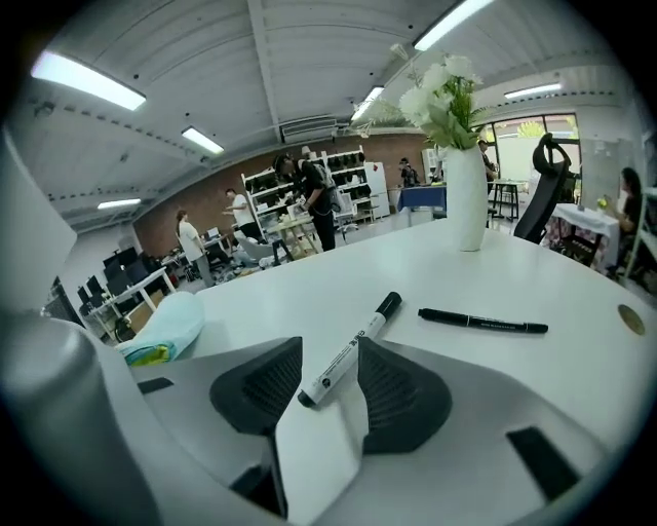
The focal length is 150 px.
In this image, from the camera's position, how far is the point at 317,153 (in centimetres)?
360.3

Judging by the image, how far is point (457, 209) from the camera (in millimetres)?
216

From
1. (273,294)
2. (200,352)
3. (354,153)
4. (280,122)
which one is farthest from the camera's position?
(354,153)

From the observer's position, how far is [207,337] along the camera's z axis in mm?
199

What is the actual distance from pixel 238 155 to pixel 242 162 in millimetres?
226

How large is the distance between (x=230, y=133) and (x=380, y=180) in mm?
3737

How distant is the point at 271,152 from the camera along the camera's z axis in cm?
345.1

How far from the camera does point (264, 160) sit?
11.433 ft

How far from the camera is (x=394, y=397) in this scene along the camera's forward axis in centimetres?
6.1

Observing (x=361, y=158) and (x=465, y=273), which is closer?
(x=465, y=273)

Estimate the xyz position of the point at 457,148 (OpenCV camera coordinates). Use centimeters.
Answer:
(20.4, -18.4, 17.2)

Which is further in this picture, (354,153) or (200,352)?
(354,153)

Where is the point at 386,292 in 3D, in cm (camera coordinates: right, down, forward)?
(7.8, 4.0, 20.4)

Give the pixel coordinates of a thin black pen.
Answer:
(482,322)

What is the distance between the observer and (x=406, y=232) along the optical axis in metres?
0.39

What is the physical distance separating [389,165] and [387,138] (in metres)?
0.89

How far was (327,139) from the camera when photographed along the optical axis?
11.551 feet
